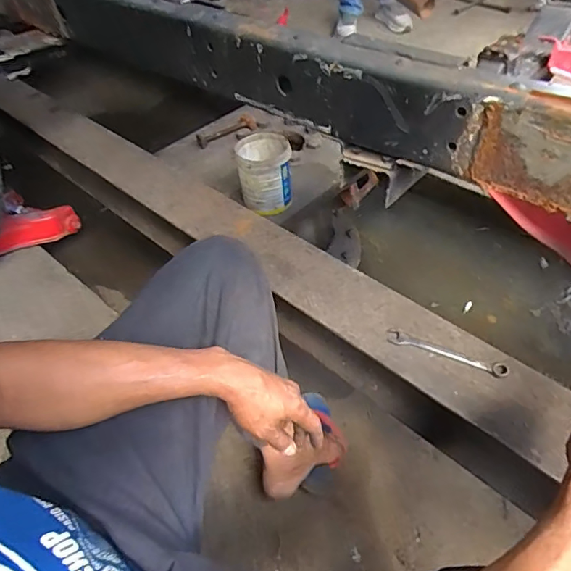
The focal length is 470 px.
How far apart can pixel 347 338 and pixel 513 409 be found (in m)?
0.247

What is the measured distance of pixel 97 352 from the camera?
456 millimetres

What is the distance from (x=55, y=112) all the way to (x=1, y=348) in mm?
1039

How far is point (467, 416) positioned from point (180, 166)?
31.95 inches

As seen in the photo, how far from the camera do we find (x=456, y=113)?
49.3cm

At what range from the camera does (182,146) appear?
119.1 centimetres

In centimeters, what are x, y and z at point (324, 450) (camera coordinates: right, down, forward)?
(7.2, 30.7, 88.5)

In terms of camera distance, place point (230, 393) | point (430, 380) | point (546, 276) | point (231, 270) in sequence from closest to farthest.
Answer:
point (230, 393) → point (231, 270) → point (430, 380) → point (546, 276)

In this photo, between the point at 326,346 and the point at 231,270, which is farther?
the point at 326,346

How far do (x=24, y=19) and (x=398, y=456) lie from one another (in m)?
1.138

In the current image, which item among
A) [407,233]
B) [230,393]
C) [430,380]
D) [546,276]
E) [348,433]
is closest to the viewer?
[230,393]

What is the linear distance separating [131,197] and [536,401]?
857mm

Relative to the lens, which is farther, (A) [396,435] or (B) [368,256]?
(B) [368,256]

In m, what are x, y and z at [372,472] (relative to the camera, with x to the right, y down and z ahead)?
(0.174, 0.375, 0.954)

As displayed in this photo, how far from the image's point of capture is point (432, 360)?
2.260 ft

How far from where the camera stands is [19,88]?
140.9 centimetres

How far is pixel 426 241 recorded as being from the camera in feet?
4.563

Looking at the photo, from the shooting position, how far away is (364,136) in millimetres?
583

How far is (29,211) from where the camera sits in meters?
1.344

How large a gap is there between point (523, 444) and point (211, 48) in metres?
0.666

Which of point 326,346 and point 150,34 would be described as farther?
point 326,346

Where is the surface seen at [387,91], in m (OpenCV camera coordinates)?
(0.112, -0.212, 0.520)

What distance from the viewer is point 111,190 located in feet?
3.642
